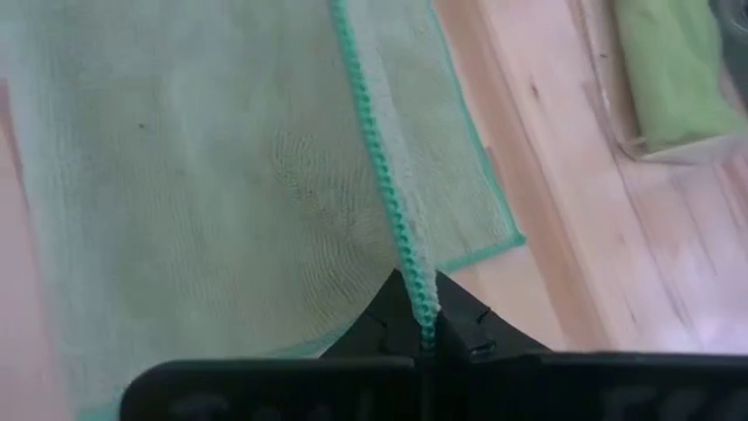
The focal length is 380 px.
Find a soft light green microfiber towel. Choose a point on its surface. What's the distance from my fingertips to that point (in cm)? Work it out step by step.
Where the fingertips would meet: pixel (413, 277), depth ~ 10.9 cm
Soft light green microfiber towel: pixel (227, 228), depth ~ 15.8 cm
Forward = object depth - fingertip depth = 15.8 - 10.9 = 4.9 cm
Right of the fingertips ~ -7.3 cm
Down from the fingertips ~ -1.2 cm
Total distance = sqrt(forward**2 + right**2 + down**2) = sqrt(4.9**2 + (-7.3)**2 + (-1.2)**2) = 8.9 cm
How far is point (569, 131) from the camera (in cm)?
27.0
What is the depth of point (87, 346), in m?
0.13
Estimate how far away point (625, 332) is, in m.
0.25
